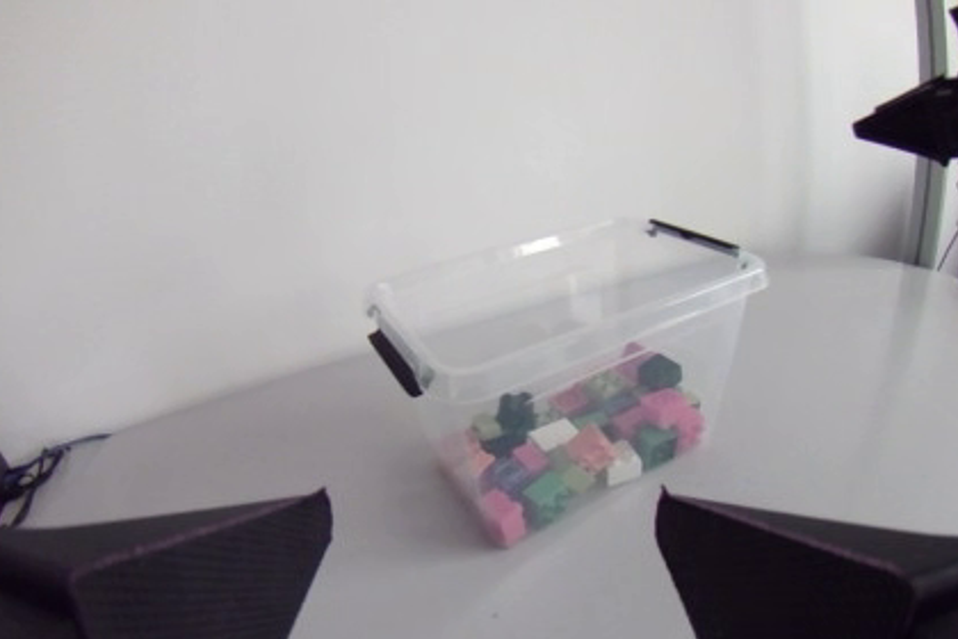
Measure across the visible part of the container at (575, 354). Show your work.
Real size ~ 22.9 cm
Edges: (535, 241), (652, 468)
Size in pixels = sqrt((652 - 535)**2 + (468 - 241)**2) = 255 px
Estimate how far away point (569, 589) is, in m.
0.345
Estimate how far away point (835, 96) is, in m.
0.802
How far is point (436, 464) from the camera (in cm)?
48.5
